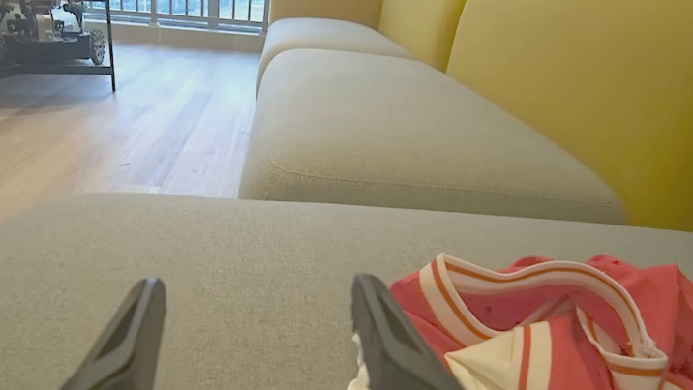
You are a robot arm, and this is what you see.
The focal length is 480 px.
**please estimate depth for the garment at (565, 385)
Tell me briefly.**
0.24 m from the camera.

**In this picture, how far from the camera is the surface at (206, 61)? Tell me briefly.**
About 2.57 m.

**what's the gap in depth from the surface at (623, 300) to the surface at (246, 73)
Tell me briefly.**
Around 2.18 m deeper.

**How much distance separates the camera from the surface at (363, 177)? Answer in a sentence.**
That's 0.69 m.

